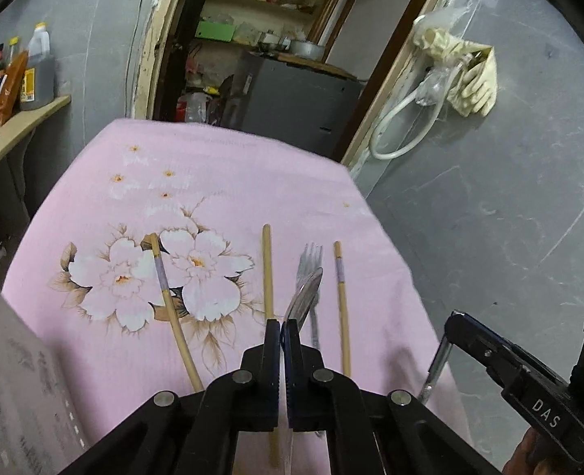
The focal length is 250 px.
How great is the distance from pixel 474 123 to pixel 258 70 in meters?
0.81

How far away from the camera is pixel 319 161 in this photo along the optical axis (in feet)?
1.52

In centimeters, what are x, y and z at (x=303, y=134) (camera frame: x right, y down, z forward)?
(5.9, -49.1, 112.6)

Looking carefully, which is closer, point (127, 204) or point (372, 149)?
point (127, 204)

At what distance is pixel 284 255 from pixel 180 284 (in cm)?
11.4

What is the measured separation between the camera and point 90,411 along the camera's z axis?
0.10 m

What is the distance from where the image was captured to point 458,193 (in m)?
0.59

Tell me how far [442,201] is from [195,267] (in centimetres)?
69.8

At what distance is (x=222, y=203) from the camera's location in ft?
0.94

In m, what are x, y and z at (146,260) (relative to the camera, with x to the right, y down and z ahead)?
(-0.132, 0.018, 0.199)

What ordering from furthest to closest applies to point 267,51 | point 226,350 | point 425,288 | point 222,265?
point 267,51, point 425,288, point 222,265, point 226,350

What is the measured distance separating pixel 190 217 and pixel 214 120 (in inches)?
58.65

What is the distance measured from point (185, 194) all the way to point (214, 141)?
0.475 feet

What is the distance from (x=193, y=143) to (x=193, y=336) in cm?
29.2

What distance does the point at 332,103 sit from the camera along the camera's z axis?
3.406 feet

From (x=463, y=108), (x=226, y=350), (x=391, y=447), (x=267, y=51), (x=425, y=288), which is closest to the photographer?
(x=391, y=447)

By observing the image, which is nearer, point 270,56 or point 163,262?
point 163,262

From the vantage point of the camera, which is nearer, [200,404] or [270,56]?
[200,404]

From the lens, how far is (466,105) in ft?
1.57

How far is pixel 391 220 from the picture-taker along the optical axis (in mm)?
840

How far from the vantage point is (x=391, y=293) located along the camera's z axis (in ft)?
0.96

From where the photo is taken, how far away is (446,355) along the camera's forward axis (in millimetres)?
139

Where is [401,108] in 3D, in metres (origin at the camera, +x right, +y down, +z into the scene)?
(0.300, -0.362, 0.578)
